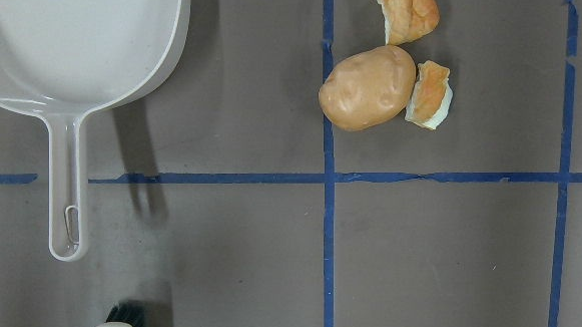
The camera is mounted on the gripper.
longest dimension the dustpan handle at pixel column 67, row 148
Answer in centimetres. 12.7 cm
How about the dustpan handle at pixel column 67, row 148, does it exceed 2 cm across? yes
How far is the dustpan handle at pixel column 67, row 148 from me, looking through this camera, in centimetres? 40.5 cm
